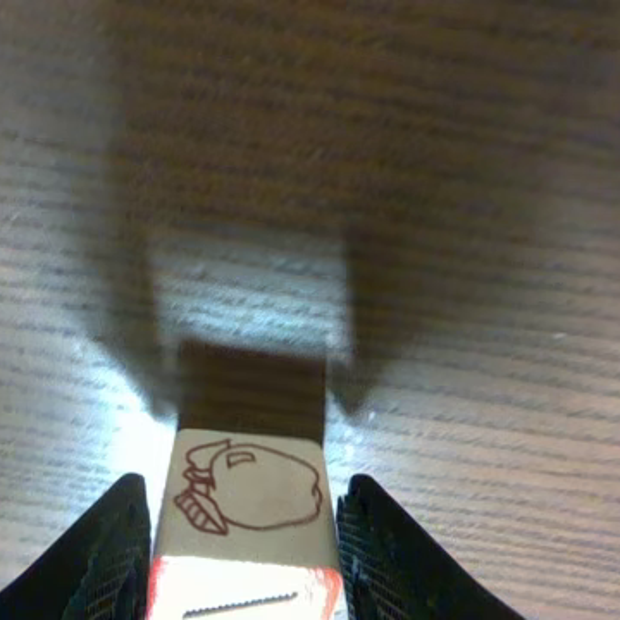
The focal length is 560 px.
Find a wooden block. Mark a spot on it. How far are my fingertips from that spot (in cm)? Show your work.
Where the fingertips would meet: pixel (234, 508), depth ≈ 9.5 cm
Wooden block: pixel (245, 560), depth ≈ 8.0 cm
Ahead = object depth − fingertip depth = 8.0 − 9.5 = -1.5 cm
Right of the fingertips ≈ 0.2 cm
Down from the fingertips ≈ 0.2 cm
Distance = √(ahead² + right² + down²) = √((-1.5)² + 0.2² + 0.2²) = 1.5 cm
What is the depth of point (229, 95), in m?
0.08
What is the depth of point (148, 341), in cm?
9.9
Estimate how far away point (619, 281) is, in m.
0.09
